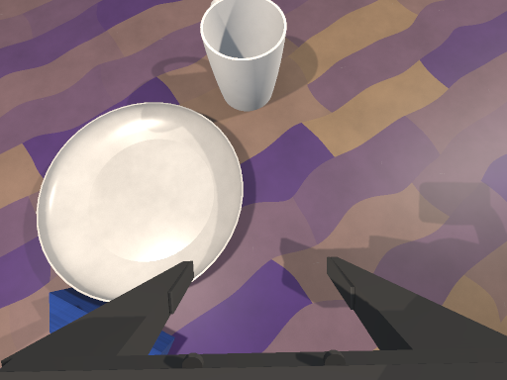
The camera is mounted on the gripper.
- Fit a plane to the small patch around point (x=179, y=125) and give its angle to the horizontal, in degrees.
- 26°
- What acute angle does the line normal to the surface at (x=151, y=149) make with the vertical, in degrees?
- 0°
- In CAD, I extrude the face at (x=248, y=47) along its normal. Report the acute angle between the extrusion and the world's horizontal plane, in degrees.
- 6°
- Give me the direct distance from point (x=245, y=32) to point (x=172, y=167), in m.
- 0.19 meters
